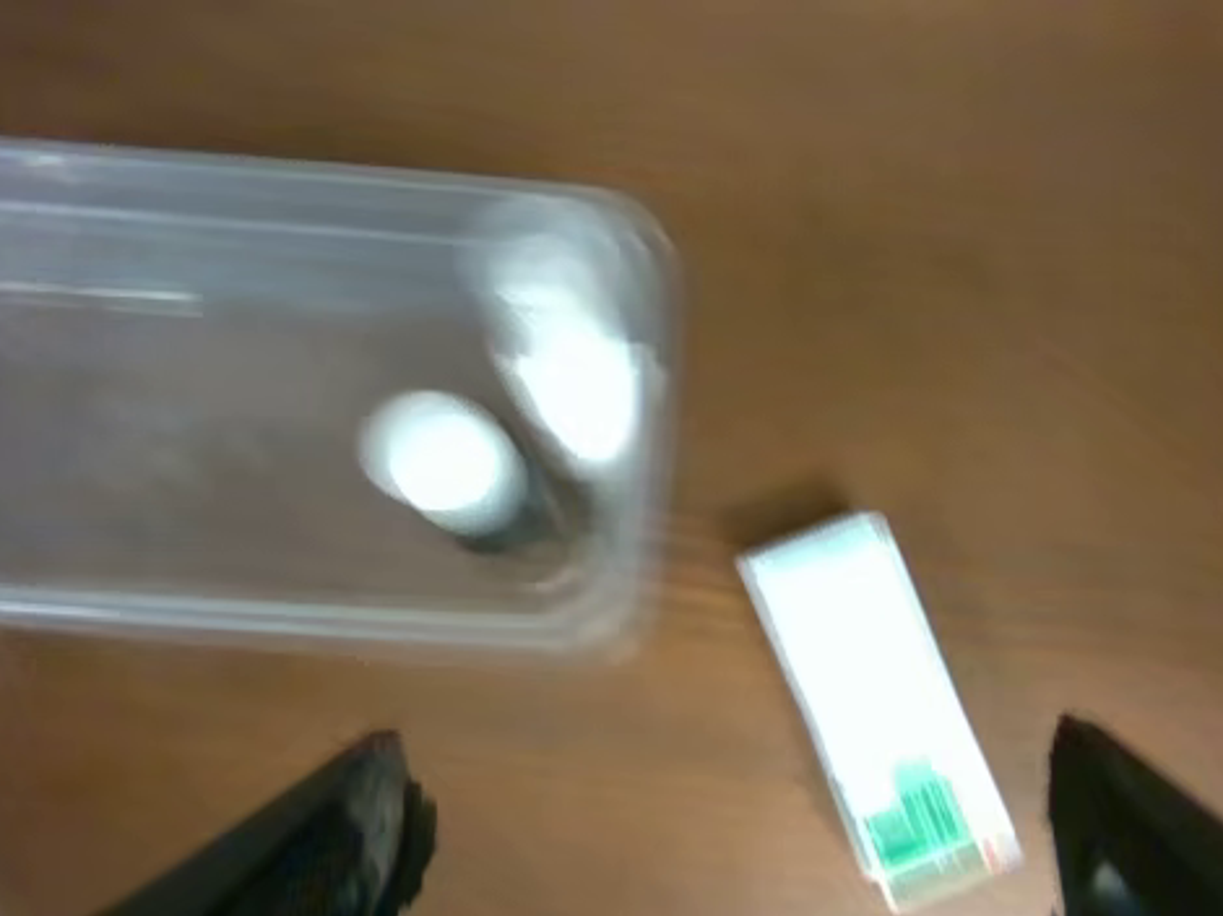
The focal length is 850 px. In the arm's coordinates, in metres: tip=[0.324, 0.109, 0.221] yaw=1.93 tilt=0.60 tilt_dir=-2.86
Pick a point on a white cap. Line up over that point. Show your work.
White cap: pixel (438, 454)
Where the gripper would land: (665, 661)
Offset right in the image ≈ -0.062 m
Offset up in the image ≈ 0.059 m
Image right, in the arm's axes = (cos(yaw), sin(yaw)) = (cos(1.93), sin(1.93)) = (-0.352, 0.936)
Image up, in the arm's axes = (-sin(yaw), cos(yaw)) = (-0.936, -0.352)
Move = offset right · image right + offset up · image up = -0.062 · (-0.352, 0.936) + 0.059 · (-0.936, -0.352) = (-0.033, -0.079) m
Target = tip + move = (0.324, 0.109) + (-0.033, -0.079) = (0.291, 0.030) m
Length of the move = √((-0.033)² + (-0.079)²) = 0.086 m
Lined up to begin with (within 0.02 m)? 0.086 ≥ 0.02, so no
